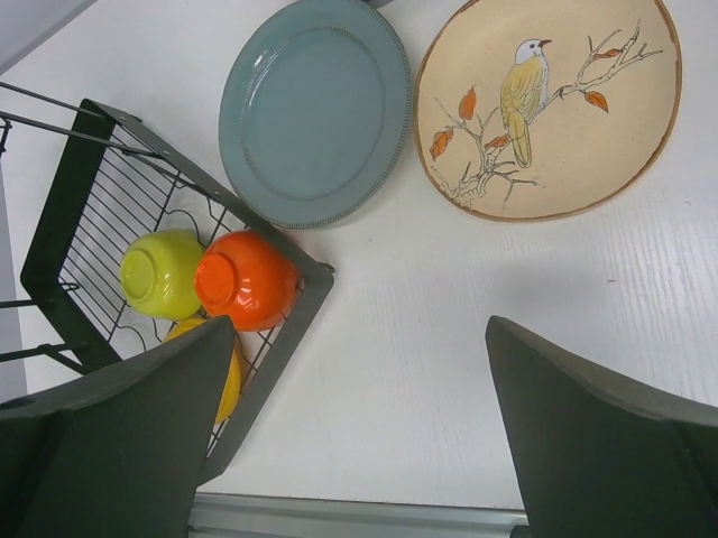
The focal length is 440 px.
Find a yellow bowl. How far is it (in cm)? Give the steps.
Pixel: (158, 266)
Edge pixels: (158, 317), (162, 230)
Apparent size = √((162 − 158)² + (317 − 230)²) = 87 px
Real size ≈ 9.8 cm
Distance = focal length × real size / apparent size = 440 × 9.8 / 87 = 49.6 cm
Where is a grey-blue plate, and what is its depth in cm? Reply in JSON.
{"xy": [315, 112], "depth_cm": 43.2}
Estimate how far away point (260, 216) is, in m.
0.449
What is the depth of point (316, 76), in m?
0.430
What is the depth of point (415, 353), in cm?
41.7
